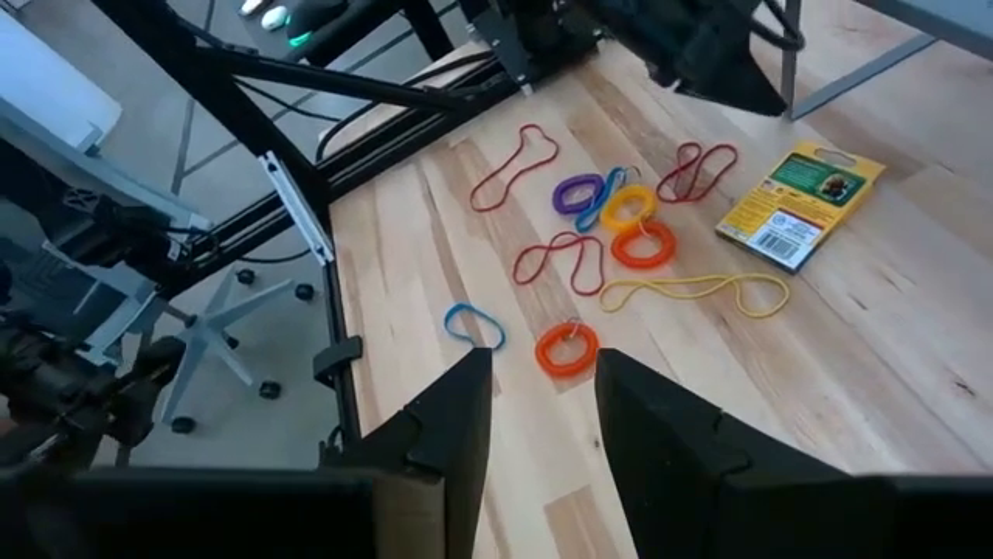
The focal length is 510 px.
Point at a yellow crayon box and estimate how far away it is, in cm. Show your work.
Position in the image: (781, 222)
Edge pixels: (771, 172), (832, 228)
Size in pixels = √((832 − 771)² + (228 − 172)²) = 83 px
Real size ≈ 7.0 cm
Distance from the camera = focal length × real size / size in pixels = 510 × 7.0 / 83 = 43.0 cm
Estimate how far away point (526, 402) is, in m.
0.422
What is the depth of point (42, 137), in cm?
130.1
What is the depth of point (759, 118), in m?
0.480
